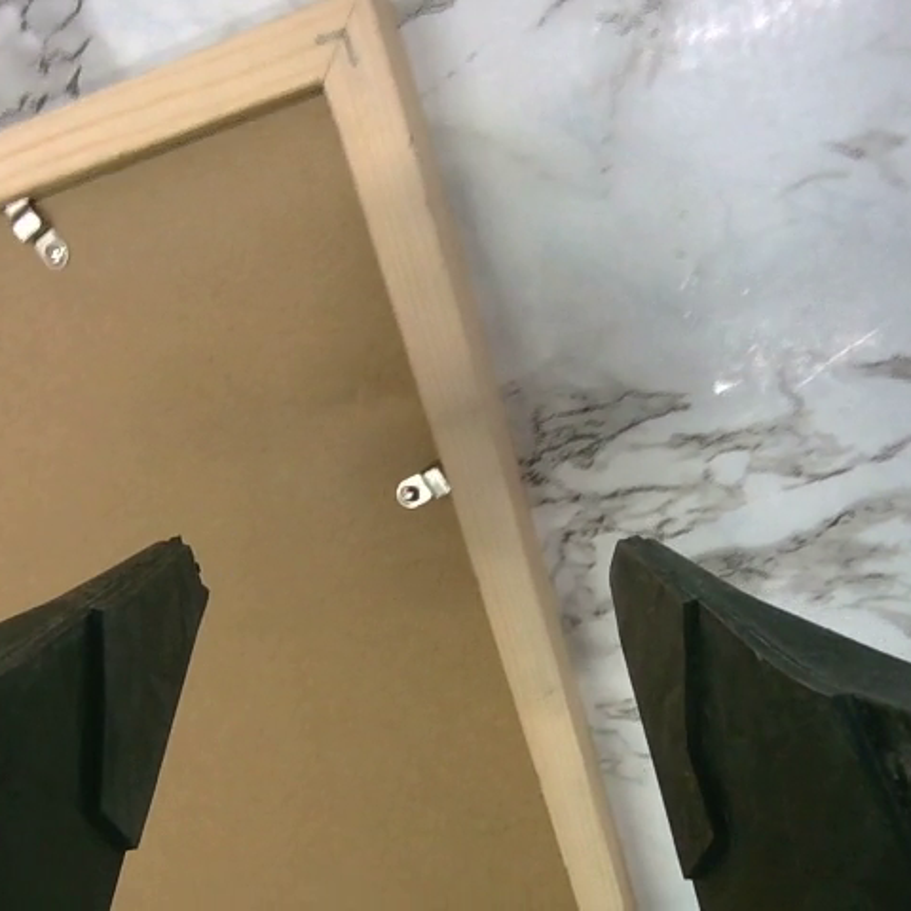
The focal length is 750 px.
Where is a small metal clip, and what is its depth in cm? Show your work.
Position in the image: (427, 484)
Edges: (397, 500), (444, 478)
Size in pixels = √((444 − 397)² + (500 − 478)²) = 52 px
Actual size ≈ 1.5 cm
Distance = focal length × actual size / size in pixels = 750 × 1.5 / 52 = 21.6 cm
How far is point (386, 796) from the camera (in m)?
0.246
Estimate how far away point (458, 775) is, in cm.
23.7
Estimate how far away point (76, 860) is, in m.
0.097
